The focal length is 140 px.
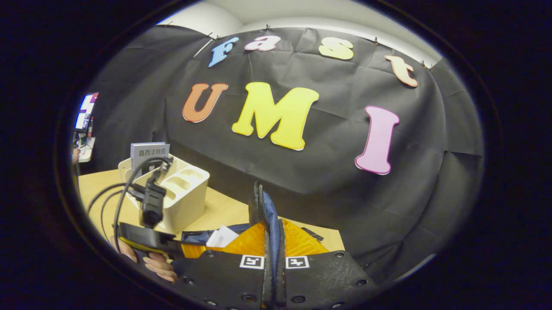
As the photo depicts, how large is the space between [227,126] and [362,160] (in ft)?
2.153

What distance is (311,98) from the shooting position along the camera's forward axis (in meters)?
0.550

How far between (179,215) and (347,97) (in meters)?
0.809

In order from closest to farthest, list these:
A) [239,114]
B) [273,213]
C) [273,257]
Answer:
1. [273,257]
2. [273,213]
3. [239,114]

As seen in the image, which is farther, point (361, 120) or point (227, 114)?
point (227, 114)

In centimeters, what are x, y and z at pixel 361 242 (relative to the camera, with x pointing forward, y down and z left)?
(53.3, 44.2, -45.0)

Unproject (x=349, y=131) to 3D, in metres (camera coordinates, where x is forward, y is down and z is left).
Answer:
(0.512, -0.171, -0.311)

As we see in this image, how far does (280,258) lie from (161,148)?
547 millimetres

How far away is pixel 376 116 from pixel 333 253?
0.650m

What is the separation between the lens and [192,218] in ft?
1.305

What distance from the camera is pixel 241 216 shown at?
57.1cm

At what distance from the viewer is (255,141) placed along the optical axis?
2.083 ft

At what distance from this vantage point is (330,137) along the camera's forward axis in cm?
54.0

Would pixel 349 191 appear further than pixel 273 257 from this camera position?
Yes

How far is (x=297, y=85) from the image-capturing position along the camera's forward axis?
0.564 metres

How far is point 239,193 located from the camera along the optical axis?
26.84 inches

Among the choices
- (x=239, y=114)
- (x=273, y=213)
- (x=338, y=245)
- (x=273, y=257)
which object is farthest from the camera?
(x=239, y=114)

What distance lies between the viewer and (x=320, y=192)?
0.572 metres

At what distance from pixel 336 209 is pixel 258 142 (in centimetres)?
49.6

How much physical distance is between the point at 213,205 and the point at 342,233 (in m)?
0.640

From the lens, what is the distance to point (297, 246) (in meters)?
0.085

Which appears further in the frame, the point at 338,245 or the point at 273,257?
the point at 338,245

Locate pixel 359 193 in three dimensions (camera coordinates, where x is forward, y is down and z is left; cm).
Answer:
(52.5, 12.5, -36.3)
